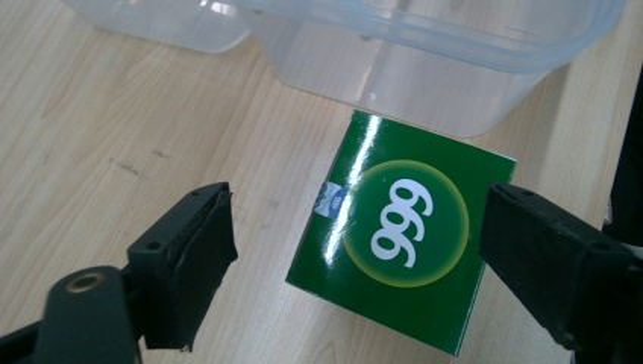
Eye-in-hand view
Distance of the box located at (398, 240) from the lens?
About 5.5 inches.
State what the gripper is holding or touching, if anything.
The gripper is open and doesn't appear to be holding anything.
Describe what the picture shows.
A glossy green box marked 999 lies on a light wood-grain surface between two black gripper fingers, with clear plastic containers behind it.
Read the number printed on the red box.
The box is green rather than red, and the number printed on it is 999.
